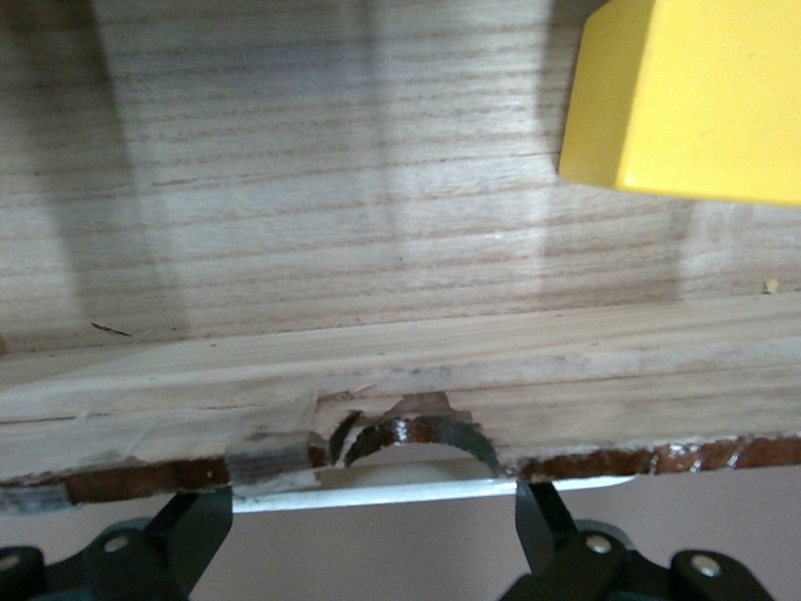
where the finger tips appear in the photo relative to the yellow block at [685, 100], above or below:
Below.
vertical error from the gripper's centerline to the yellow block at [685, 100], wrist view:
Up 11.3 centimetres.
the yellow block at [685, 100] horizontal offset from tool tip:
Right 7.5 centimetres.
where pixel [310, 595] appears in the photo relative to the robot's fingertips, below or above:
Below.
